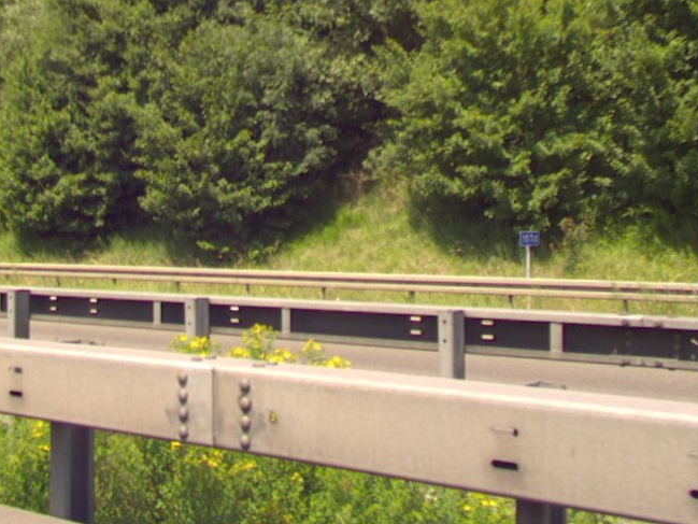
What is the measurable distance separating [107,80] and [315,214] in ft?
23.8

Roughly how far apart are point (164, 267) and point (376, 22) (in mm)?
9460

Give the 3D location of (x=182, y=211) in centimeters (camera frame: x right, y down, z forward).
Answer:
(-460, -134, 2930)

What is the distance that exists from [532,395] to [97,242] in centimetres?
2457

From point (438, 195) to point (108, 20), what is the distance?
11.4m

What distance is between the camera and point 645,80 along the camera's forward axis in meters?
25.5

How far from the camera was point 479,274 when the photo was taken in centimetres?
2487

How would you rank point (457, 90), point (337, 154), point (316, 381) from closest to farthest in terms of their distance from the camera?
point (316, 381)
point (457, 90)
point (337, 154)

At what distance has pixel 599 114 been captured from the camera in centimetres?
2563

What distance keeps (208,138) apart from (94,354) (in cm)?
1593

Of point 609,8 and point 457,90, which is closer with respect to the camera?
point 609,8

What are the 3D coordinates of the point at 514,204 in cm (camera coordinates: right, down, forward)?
(357, -125, 2487)

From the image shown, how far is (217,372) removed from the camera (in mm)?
11487

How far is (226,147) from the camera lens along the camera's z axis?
91.6ft

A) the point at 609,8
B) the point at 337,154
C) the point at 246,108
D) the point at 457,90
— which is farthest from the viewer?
the point at 337,154

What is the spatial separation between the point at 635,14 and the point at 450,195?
5394 mm

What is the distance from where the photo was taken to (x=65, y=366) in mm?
11719

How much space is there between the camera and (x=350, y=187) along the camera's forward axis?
3130 centimetres

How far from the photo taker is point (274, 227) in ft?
96.0

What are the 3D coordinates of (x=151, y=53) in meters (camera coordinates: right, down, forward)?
(-5.66, -5.80, 30.15)

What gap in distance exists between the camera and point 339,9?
29.4 meters

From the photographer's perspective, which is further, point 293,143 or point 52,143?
point 52,143

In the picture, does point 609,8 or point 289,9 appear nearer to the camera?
point 609,8
